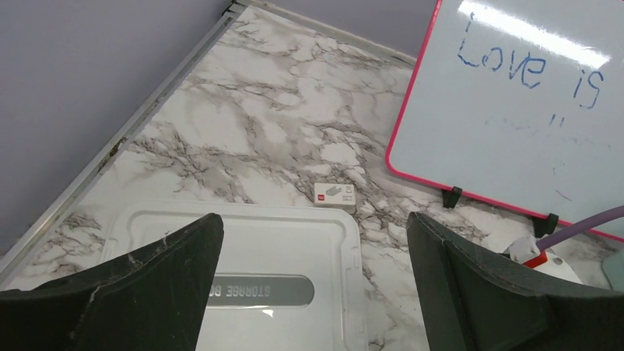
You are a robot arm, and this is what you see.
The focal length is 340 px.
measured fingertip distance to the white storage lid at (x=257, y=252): 10.6 inches
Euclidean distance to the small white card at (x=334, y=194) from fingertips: 11.9 inches
